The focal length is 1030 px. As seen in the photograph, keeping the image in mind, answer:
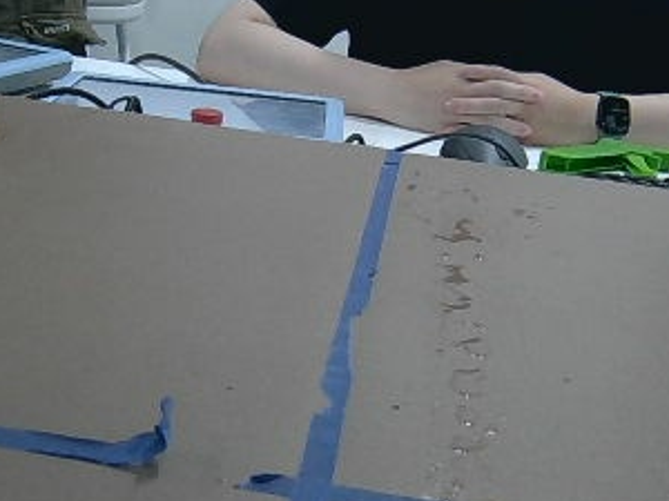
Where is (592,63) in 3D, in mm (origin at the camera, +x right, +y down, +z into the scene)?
(308, -223, 1279)

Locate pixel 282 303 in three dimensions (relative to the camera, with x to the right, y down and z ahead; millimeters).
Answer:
(-21, 21, 408)

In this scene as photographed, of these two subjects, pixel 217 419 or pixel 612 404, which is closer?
pixel 217 419

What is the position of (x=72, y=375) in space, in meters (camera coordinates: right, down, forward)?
(-0.085, 0.041, 0.330)

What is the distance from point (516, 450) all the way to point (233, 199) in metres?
0.250

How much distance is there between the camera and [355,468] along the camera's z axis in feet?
0.979

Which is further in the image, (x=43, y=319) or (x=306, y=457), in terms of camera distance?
(x=43, y=319)

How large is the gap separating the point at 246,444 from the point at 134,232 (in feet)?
0.605

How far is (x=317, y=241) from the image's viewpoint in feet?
1.581

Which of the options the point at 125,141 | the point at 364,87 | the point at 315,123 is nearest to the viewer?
the point at 125,141

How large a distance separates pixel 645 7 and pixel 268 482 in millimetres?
1106

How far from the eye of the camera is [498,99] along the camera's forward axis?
1.153 meters

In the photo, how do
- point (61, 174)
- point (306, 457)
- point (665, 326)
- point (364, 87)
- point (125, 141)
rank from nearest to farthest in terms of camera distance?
point (306, 457) < point (665, 326) < point (61, 174) < point (125, 141) < point (364, 87)

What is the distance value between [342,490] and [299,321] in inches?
4.53

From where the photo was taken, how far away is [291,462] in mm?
298

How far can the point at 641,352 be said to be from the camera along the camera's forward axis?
408 mm

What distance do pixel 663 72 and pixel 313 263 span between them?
93.8cm

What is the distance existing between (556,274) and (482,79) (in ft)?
2.359

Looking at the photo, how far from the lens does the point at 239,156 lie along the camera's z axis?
0.603 m

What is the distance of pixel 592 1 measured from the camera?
1.264 m

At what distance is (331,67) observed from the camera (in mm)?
1202

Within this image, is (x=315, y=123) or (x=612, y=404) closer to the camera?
(x=612, y=404)

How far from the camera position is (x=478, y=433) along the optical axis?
32.9 centimetres
